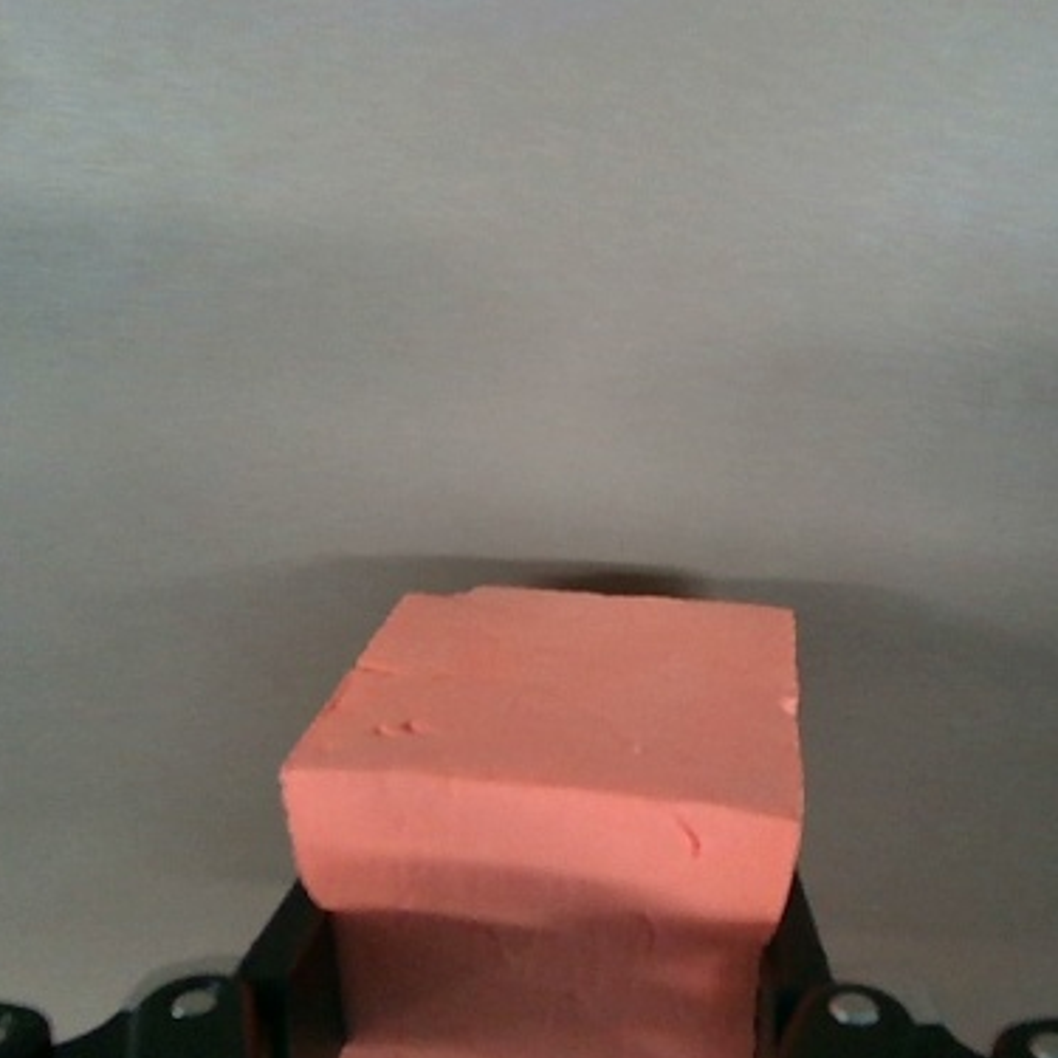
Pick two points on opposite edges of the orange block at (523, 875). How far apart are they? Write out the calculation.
Actual size ≈ 5.9 cm
Opposite edges: (295, 853), (783, 902)
Size in pixels = sqrt((783 - 295)^2 + (902 - 853)^2) = 490 px
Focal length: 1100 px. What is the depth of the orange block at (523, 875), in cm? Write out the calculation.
Distance from the camera = focal length * actual size / size in pixels = 1100 * 5.9 / 490 = 13.2 cm
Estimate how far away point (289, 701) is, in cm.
21.2
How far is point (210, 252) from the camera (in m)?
0.192
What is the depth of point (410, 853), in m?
0.130
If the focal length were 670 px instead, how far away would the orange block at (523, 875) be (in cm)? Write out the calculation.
Distance from the camera = focal length * actual size / size in pixels = 670 * 5.9 / 490 = 8.1 cm
